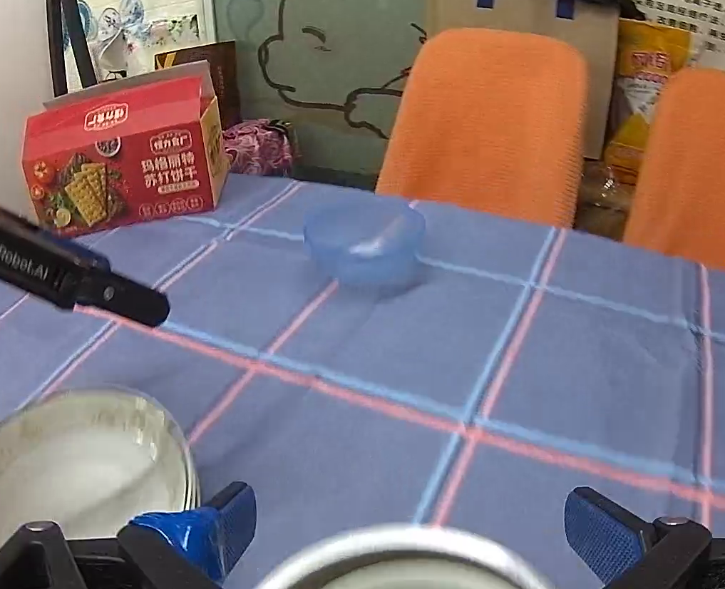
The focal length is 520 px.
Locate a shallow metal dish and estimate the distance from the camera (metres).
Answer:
(60, 464), 0.284 metres

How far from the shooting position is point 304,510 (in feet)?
0.88

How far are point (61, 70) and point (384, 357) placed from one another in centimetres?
73.8

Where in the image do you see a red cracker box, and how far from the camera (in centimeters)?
[124, 159], 54.3 centimeters

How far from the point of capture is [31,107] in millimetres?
687

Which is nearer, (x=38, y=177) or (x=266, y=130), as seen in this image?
(x=38, y=177)

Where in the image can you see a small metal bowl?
[408, 573]

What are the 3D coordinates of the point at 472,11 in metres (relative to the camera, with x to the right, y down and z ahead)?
(0.234, -0.660, 1.085)

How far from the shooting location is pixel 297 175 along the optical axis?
186.3cm

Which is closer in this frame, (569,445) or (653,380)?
(569,445)

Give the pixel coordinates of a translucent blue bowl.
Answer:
(363, 244)

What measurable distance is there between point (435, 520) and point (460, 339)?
0.500ft

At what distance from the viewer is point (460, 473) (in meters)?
0.28

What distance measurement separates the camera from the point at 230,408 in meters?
0.34

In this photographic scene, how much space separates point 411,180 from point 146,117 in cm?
57.5

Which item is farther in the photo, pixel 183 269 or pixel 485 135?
pixel 485 135

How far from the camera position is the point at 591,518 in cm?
10.5

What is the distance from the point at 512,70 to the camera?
857 millimetres

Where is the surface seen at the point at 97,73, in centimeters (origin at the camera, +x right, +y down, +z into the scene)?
(-118.3, -100.1, 200.9)

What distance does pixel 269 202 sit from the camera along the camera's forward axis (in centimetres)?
59.7

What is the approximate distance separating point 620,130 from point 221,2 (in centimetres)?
137.8
